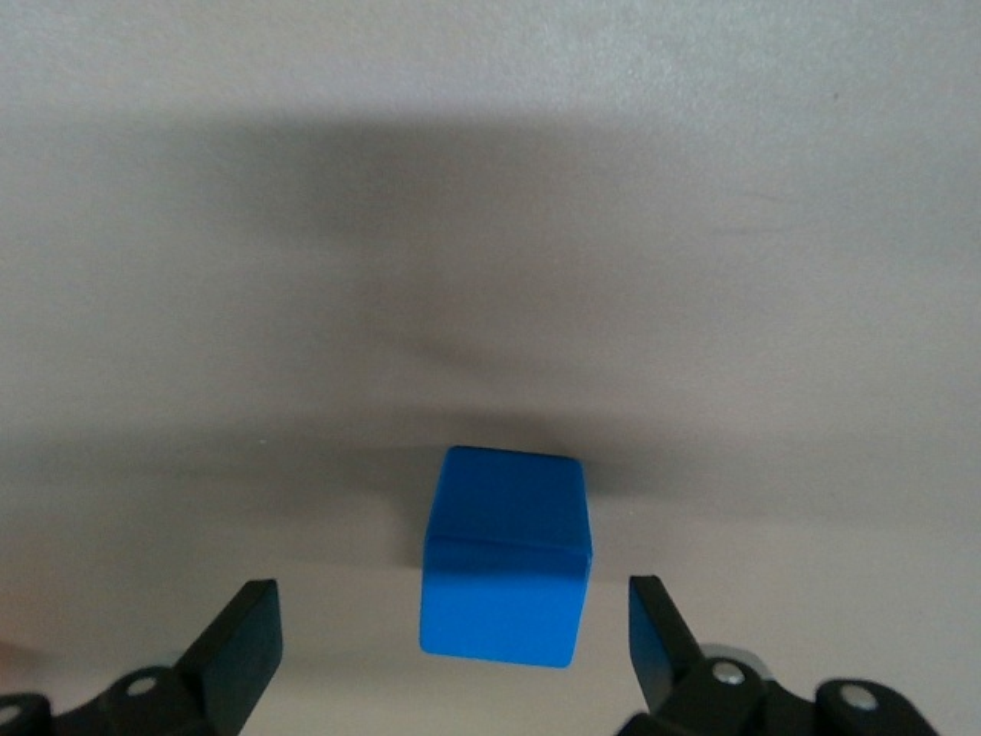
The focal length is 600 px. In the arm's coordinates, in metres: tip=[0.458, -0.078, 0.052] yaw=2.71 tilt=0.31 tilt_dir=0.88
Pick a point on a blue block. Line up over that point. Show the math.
Blue block: at (509, 545)
Where the gripper would land: (458, 569)
Offset right in the image ≈ 0.015 m
Offset up in the image ≈ 0.009 m
Image right, in the arm's axes = (cos(yaw), sin(yaw)) = (cos(2.71), sin(2.71)) = (-0.908, 0.418)
Image up, in the arm's axes = (-sin(yaw), cos(yaw)) = (-0.418, -0.908)
Move = offset right × image right + offset up × image up = 0.015 × (-0.908, 0.418) + 0.009 × (-0.418, -0.908) = (-0.017, -0.002) m
Goal = tip + move = (0.458, -0.078) + (-0.017, -0.002) = (0.441, -0.080) m
Length of the move = √((-0.017)² + (-0.002)²) = 0.017 m
Lined up already (within 0.02 m)? 0.017 < 0.02, so yes
